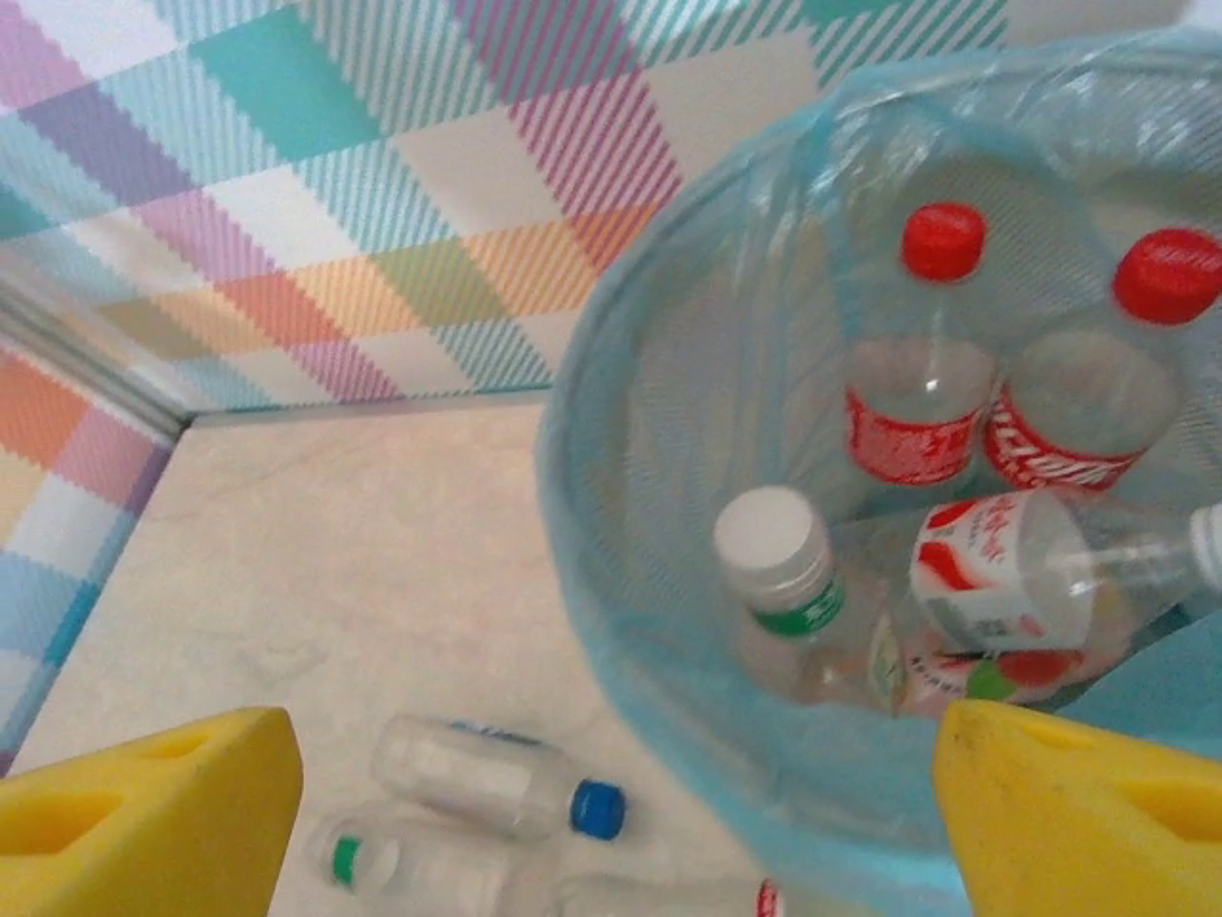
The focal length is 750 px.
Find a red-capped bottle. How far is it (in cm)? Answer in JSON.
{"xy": [1093, 392], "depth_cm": 28.8}
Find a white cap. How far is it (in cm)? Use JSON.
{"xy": [770, 535], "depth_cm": 26.9}
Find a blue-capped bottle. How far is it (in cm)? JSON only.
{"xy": [506, 782], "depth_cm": 44.3}
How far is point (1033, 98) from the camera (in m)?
0.253
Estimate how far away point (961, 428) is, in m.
0.330
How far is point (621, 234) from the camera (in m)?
0.511
